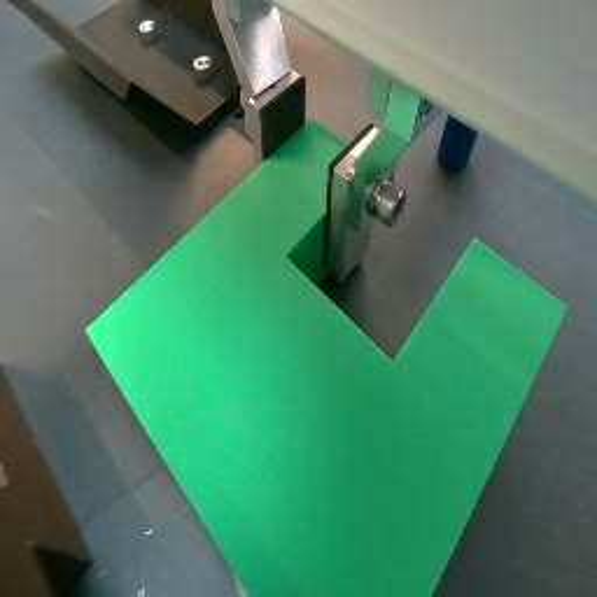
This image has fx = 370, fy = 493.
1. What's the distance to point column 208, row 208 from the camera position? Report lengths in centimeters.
16.7 centimeters.
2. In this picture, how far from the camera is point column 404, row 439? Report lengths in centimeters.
9.5 centimeters.
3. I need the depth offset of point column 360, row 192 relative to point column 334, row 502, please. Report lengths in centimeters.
3.1 centimeters.
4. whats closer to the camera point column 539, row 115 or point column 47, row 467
Point column 539, row 115.
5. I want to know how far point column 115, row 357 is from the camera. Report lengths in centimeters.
10.9 centimeters.
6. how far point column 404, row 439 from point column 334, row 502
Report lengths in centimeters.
2.2 centimeters.
